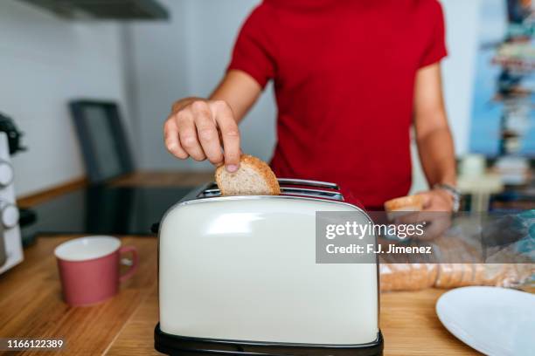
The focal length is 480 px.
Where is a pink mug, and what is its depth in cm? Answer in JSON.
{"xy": [92, 268], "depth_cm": 68.8}
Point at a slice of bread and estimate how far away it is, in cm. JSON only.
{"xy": [247, 179], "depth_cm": 59.6}
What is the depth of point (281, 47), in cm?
102.5
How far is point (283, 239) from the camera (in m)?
0.544
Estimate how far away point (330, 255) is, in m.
0.541
